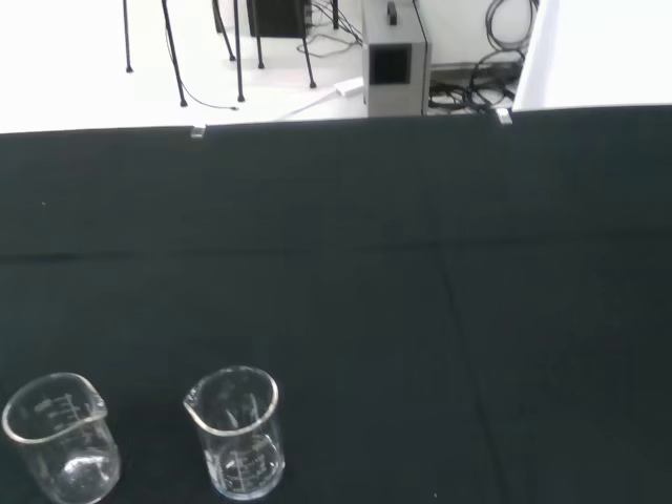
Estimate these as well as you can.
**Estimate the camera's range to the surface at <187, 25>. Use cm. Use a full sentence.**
The surface at <187, 25> appears at a camera distance of 338 cm.

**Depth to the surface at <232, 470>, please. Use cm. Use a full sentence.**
Relative to the camera, the surface at <232, 470> sits at a depth of 51 cm.

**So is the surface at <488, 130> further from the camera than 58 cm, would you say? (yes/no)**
yes

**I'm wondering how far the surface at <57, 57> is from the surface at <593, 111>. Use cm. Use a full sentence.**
The vector from the surface at <593, 111> to the surface at <57, 57> has a length of 277 cm.

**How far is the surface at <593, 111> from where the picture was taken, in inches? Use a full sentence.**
The surface at <593, 111> lies at roughly 42 in from the camera.

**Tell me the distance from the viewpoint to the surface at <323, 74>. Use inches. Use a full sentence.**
The camera is separated from the surface at <323, 74> by 116 in.

